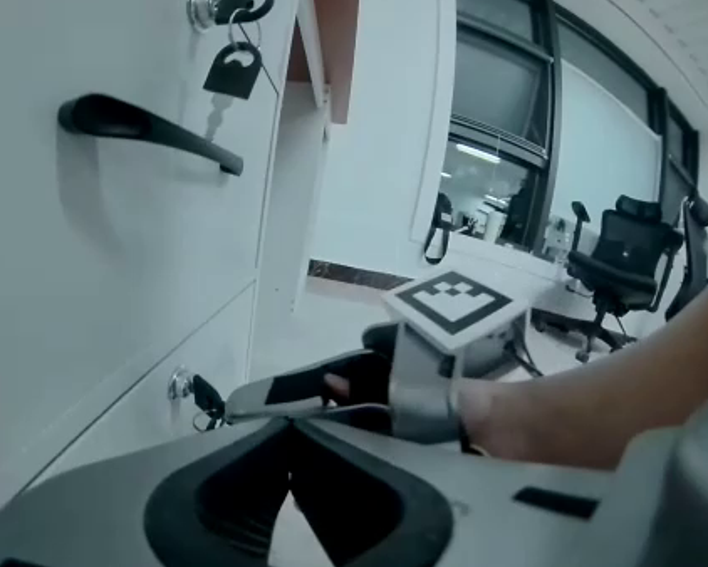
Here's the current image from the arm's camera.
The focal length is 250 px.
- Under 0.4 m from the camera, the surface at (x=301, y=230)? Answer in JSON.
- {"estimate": false}
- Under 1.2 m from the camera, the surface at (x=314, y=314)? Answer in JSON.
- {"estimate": true}
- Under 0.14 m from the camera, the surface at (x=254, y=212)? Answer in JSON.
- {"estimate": false}
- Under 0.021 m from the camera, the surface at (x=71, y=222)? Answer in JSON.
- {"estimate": false}
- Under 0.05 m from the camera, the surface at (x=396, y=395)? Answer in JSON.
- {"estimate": false}
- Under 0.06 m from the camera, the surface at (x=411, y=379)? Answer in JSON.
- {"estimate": false}
